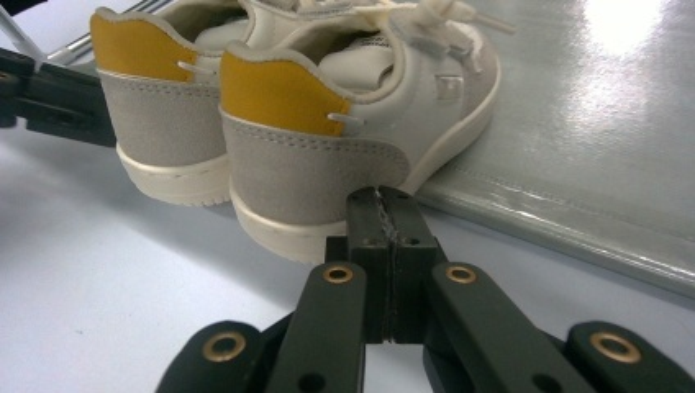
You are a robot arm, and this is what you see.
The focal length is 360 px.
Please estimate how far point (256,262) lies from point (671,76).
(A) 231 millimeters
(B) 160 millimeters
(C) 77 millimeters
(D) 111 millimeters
A
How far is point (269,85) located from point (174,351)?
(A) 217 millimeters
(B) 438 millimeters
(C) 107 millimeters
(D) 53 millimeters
C
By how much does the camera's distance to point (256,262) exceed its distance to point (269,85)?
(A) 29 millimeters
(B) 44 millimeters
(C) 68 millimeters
C
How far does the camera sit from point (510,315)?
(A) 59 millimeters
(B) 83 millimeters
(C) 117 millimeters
A
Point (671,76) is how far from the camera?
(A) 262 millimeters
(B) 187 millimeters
B
